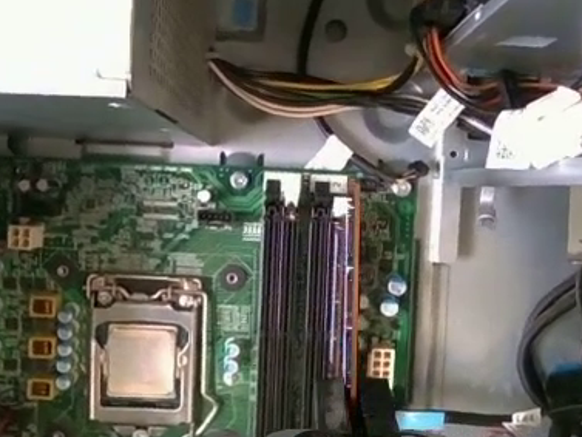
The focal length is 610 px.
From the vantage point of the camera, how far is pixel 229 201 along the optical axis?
0.889 ft

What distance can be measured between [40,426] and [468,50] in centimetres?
24.3

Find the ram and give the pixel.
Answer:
(352, 301)

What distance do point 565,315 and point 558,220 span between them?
0.154ft

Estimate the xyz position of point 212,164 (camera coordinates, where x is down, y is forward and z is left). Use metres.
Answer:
(-0.025, 0.279, 0.036)

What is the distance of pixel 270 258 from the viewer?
26.7cm

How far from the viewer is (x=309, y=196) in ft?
0.864

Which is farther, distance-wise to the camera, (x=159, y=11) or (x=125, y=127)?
(x=125, y=127)

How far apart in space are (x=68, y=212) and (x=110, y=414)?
0.091 meters

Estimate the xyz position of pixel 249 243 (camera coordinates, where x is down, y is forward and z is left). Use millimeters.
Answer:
(11, 272, 18)

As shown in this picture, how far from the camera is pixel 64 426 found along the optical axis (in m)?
0.275

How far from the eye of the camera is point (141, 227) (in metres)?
0.271

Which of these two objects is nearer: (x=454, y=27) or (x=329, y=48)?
(x=454, y=27)

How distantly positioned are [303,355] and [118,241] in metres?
0.096

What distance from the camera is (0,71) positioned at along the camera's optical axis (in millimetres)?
127

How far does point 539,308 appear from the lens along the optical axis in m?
0.287

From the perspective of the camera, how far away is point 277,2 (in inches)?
10.88
